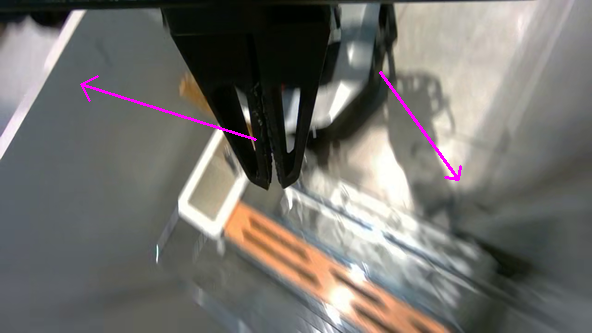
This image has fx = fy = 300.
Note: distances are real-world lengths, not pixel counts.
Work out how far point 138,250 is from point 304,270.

8.7 in

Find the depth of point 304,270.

13.6 in

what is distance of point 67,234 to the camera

12.1 in

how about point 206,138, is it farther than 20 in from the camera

No

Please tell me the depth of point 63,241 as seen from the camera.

12.1 in

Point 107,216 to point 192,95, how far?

6.7 in

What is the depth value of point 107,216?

13.2 in

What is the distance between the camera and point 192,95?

14.5 in

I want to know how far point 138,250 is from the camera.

15.3 in

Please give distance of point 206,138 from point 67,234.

7.4 in

